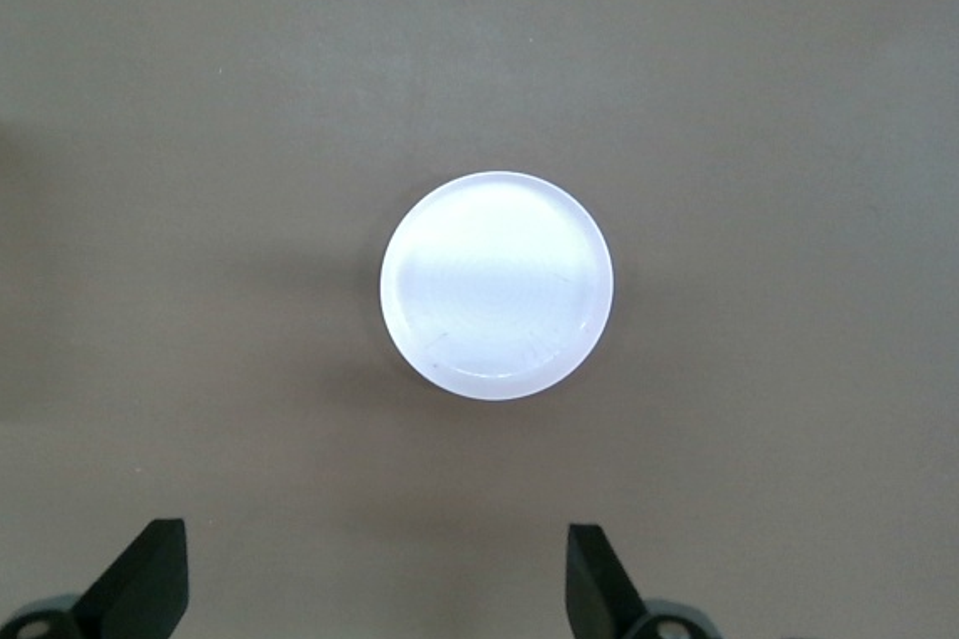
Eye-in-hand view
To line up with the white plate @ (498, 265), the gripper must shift right.
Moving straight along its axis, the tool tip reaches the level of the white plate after 14.5 inches.
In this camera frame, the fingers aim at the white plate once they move up.
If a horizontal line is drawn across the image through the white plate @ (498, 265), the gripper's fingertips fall below it.
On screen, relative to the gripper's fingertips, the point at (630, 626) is lower.
